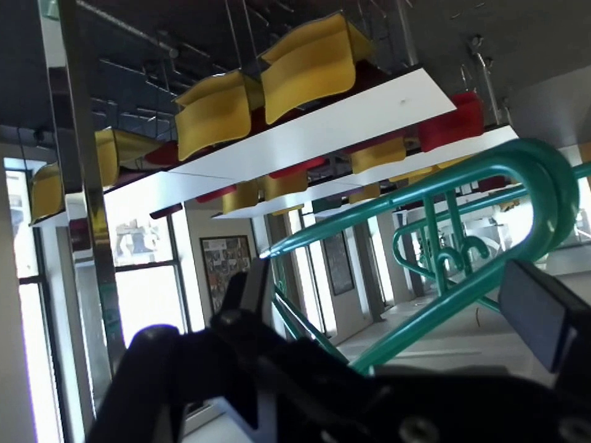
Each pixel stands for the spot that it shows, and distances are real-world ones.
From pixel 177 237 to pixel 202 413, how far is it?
1961 mm

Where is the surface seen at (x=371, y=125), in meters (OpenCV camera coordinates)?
(0.415, -0.524, 2.287)

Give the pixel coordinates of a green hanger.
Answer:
(436,319)

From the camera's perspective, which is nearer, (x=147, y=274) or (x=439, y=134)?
(x=439, y=134)

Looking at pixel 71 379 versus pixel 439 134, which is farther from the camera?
pixel 71 379

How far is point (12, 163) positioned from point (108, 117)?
102.5 cm

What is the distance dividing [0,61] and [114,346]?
8.822ft

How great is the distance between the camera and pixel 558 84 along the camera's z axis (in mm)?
4578

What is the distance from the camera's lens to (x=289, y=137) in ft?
7.342

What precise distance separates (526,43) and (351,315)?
17.335 ft

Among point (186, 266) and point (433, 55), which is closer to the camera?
point (433, 55)

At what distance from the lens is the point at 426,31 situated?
113.26 inches

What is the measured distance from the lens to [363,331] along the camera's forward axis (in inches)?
298.22

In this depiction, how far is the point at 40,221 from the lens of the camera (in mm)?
3097

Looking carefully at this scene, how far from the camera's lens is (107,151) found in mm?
2462

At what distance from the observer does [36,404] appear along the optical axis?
3464 millimetres

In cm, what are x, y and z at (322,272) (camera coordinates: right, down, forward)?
(47.0, 87.7, 718.1)

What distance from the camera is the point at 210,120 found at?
205.8 centimetres
